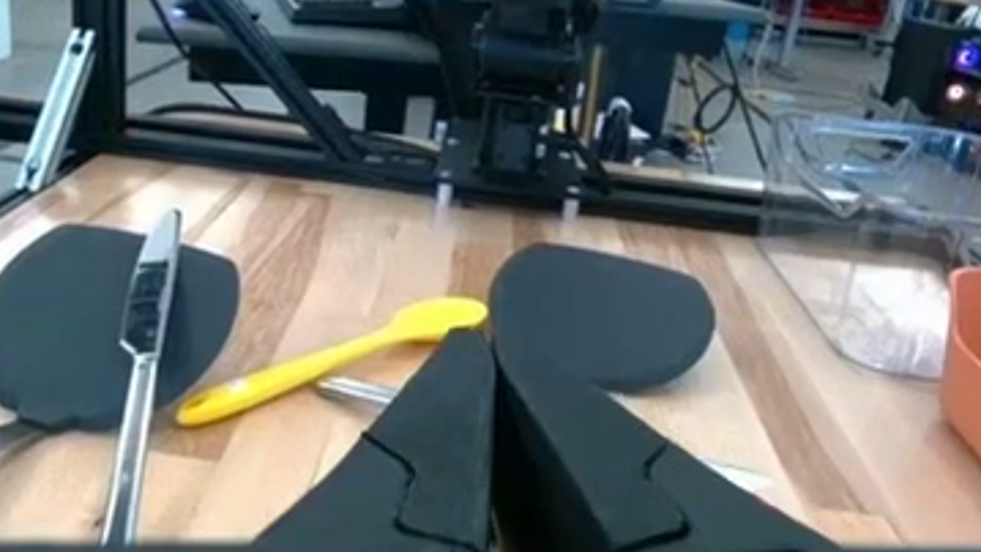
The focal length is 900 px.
Which side of the round dark spatula seen at (56, 362), left or right from the camera's view, can a gripper come in from sideways with no risk of bumping the yellow spoon seen at (291, 375)?
Left.

Scanning the image from right to left, is the round dark spatula seen at (56, 362) passed before the yellow spoon seen at (291, 375)?
No.

